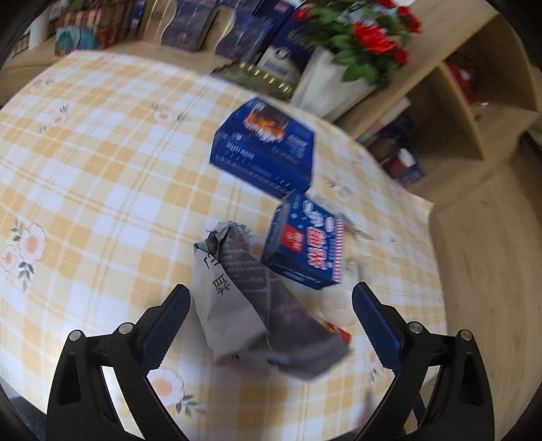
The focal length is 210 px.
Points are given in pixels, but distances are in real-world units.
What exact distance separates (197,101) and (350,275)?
0.349 metres

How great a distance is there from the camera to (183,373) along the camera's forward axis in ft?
0.416

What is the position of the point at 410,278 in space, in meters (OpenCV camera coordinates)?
(0.310, 0.116, 0.372)

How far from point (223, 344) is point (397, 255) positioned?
0.389 metres

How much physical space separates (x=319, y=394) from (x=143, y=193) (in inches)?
11.06

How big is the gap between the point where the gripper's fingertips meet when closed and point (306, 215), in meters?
0.105

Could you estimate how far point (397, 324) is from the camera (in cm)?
6.6

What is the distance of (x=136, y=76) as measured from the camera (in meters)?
0.235

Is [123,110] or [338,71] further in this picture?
[338,71]

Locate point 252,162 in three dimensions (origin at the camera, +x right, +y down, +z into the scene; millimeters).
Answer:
(-19, -70, 224)

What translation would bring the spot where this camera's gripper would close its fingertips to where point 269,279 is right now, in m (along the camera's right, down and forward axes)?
(0.000, 0.001, 0.005)

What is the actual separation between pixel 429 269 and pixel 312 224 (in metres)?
0.505

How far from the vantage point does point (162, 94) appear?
24.6 cm

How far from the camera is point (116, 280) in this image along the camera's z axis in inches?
5.24

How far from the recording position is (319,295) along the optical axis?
0.754 ft

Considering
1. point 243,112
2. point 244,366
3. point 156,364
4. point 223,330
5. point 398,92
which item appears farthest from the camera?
point 398,92

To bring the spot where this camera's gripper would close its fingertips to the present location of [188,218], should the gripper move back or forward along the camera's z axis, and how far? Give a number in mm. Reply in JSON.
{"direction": "forward", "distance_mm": 62}

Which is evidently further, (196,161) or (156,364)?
(196,161)

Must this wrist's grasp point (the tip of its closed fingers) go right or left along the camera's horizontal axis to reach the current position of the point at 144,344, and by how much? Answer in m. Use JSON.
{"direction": "left", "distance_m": 0.046}

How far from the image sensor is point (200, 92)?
29.0 centimetres

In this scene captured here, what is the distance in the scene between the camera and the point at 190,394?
0.120 meters

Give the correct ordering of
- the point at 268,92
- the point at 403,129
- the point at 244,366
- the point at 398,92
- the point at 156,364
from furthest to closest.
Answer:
the point at 403,129, the point at 268,92, the point at 398,92, the point at 244,366, the point at 156,364

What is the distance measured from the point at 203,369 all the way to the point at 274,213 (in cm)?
18.6

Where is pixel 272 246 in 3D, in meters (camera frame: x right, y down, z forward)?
(0.003, 0.020, 0.202)

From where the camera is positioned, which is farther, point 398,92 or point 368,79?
point 398,92

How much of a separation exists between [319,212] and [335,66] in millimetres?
342

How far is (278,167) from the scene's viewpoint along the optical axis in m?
0.227
